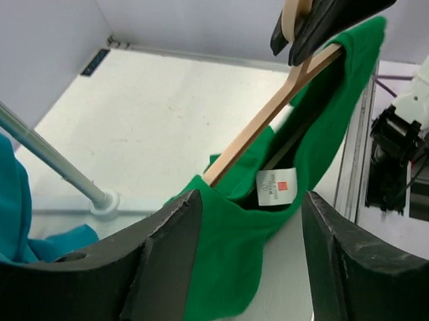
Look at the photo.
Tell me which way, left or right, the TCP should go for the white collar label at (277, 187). Right
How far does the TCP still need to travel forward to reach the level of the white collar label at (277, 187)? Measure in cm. About 7.8 cm
